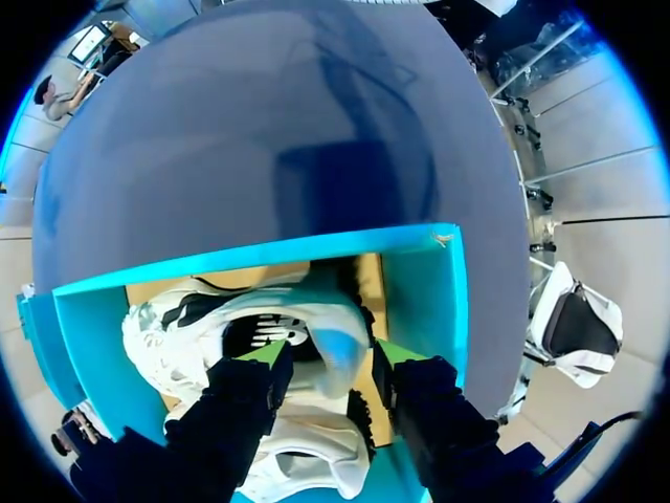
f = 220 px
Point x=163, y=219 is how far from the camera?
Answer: 220 millimeters.
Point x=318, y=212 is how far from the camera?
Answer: 223 millimeters.
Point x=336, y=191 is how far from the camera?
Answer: 222 millimeters.
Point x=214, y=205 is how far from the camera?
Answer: 220 millimeters.
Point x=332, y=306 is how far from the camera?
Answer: 132 millimeters.
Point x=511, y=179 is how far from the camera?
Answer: 225 millimeters.
